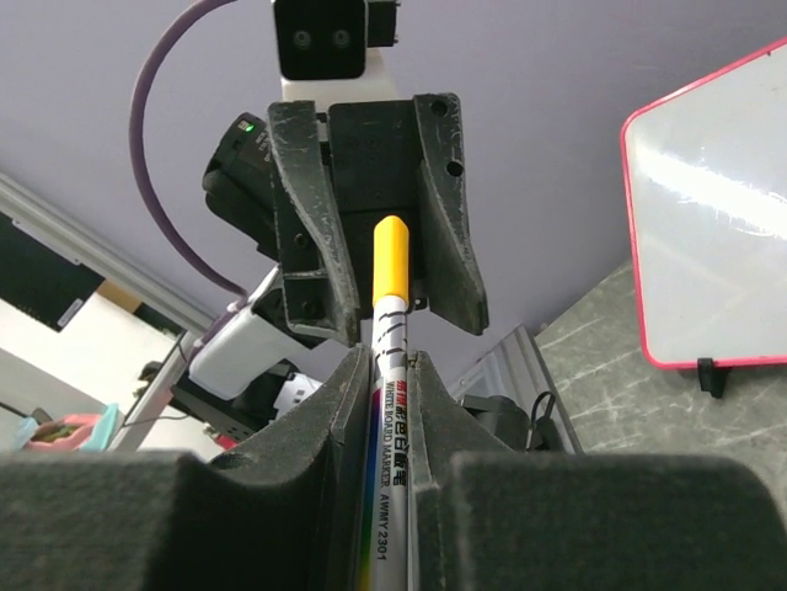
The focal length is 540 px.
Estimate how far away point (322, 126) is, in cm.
24.5
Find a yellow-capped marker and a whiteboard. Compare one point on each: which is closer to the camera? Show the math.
Yellow-capped marker: at (391, 230), depth ≈ 17.7 cm
Whiteboard: at (775, 165), depth ≈ 46.0 cm
Comparison: 17.7 < 46.0
Answer: yellow-capped marker
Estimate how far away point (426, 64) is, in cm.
63.6
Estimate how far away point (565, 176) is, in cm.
70.8
